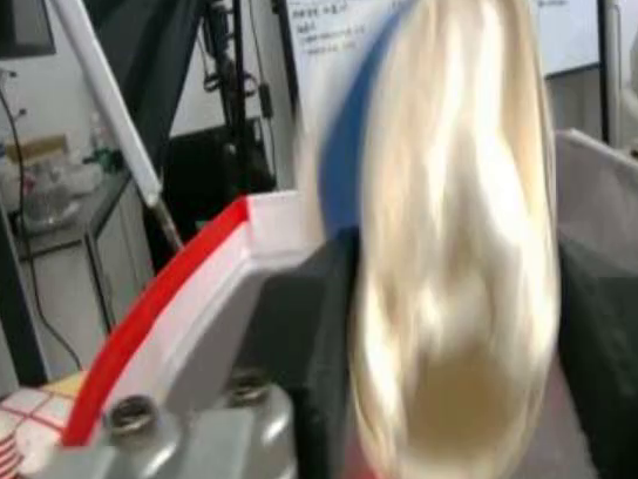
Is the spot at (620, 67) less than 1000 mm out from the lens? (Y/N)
N
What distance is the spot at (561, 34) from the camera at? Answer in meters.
2.555 m
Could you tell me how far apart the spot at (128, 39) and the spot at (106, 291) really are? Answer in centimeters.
86.0 cm
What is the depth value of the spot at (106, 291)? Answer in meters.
1.786 m
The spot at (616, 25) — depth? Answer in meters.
2.566 m
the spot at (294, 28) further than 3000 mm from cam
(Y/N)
N
